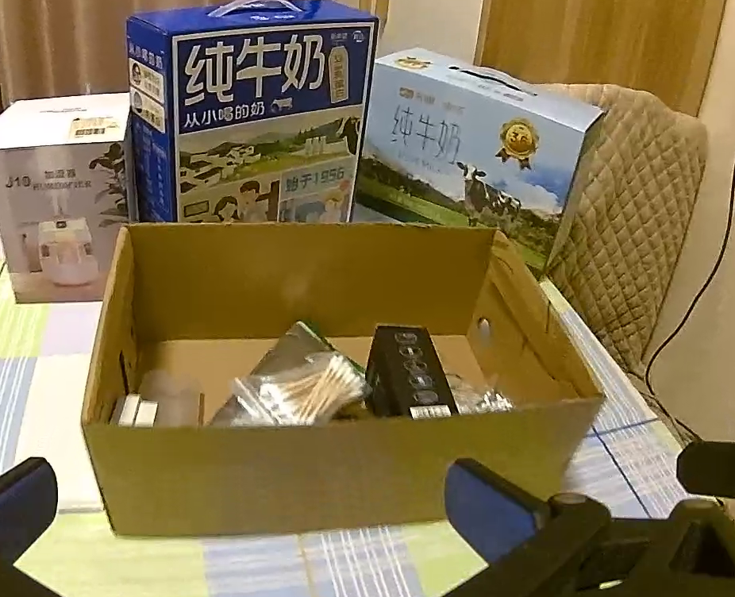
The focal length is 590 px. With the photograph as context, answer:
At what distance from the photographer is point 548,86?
0.786 metres

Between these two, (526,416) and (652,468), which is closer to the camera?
(526,416)

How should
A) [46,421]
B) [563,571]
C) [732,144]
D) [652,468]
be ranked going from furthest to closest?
[732,144], [652,468], [46,421], [563,571]

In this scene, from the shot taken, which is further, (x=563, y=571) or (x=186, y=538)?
(x=186, y=538)

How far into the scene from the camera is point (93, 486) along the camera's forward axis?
1.291ft

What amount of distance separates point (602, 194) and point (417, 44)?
1.258ft

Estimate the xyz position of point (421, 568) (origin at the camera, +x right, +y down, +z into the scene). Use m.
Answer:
(0.045, 0.189, 0.391)

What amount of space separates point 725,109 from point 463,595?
3.616 ft

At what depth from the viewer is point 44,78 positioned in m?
1.281

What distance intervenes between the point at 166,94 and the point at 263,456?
0.300m

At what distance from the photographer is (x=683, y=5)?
79.8cm

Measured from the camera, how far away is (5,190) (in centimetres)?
45.6

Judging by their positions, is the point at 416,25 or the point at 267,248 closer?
the point at 267,248

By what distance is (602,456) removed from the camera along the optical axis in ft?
1.646

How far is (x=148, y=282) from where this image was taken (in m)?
0.481

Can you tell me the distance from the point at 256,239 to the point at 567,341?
10.24 inches

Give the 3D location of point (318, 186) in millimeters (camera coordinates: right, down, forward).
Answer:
(-49, -116, 611)

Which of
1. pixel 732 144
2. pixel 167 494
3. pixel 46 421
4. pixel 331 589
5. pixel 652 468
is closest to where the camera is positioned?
pixel 167 494

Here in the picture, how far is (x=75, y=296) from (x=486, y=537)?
53.9 cm

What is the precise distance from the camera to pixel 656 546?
7.8 centimetres

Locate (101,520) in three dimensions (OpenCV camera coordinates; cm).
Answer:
(-18.6, 16.1, 37.3)

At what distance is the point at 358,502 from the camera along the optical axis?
382 mm

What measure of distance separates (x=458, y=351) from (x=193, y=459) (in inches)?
12.93
